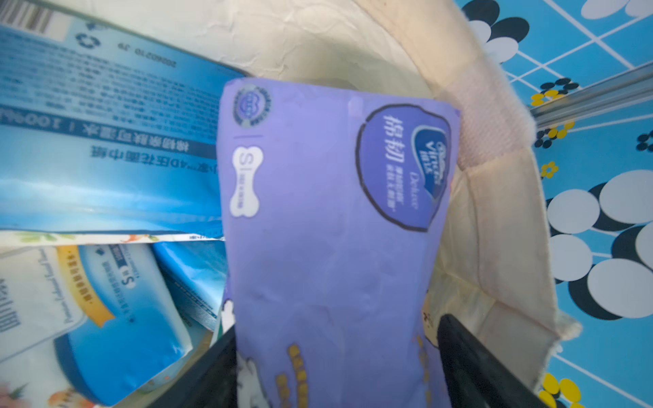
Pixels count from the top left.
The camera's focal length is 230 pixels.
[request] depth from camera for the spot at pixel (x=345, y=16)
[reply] roughly 0.099 m
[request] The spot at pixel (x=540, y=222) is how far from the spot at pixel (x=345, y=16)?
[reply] roughly 0.113 m
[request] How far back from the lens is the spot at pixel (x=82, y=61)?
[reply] roughly 0.089 m
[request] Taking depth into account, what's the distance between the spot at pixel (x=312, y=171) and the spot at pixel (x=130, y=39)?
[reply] roughly 0.102 m
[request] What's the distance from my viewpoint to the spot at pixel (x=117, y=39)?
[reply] roughly 0.097 m
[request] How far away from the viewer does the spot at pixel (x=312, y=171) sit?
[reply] roughly 0.076 m
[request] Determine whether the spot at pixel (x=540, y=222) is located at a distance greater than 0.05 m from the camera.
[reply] yes
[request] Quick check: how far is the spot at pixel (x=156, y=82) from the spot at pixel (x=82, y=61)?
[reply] roughly 0.023 m
